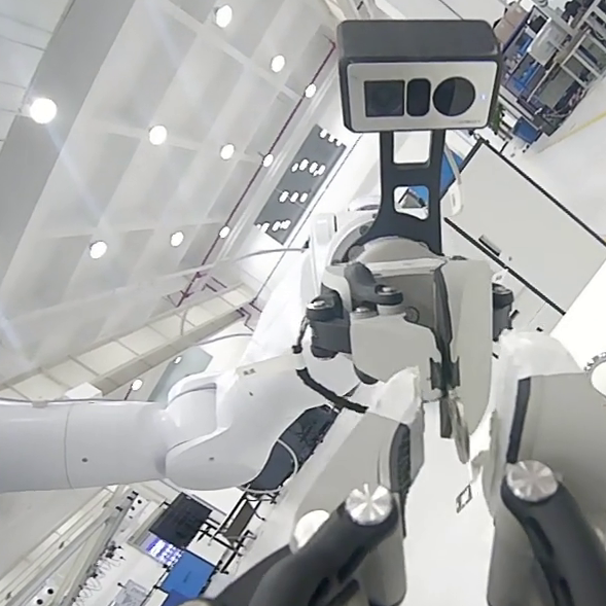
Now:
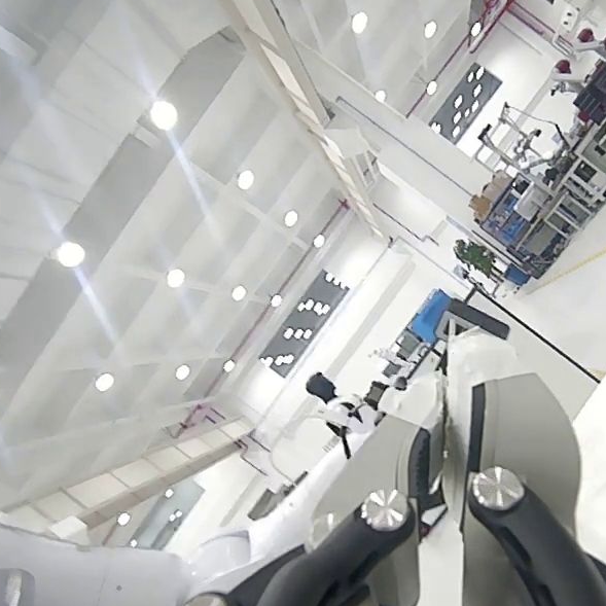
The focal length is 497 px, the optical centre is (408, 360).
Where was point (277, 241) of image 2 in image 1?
[264, 90]
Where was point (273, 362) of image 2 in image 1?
[269, 228]
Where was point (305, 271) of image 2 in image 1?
[297, 125]
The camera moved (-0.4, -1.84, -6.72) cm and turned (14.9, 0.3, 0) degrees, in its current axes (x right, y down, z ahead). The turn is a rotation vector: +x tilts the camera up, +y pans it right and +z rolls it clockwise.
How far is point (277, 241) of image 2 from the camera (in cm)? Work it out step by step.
Match in image 1: (264, 90)
Lens distortion: small
With the camera's turn undone = (264, 90) rotated by (-14.9, -0.3, 0) degrees = (275, 239)
Parallax in x = 275 - 277 = -2 px, too small to triangulate
Depth: about 632.3 cm
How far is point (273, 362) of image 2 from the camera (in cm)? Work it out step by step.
Match in image 1: (269, 228)
Lens distortion: small
With the camera's turn undone = (269, 228) rotated by (-14.9, -0.3, 0) degrees = (271, 360)
Parallax in x = 271 - 273 = -2 px, too small to triangulate
Depth: about 678.9 cm
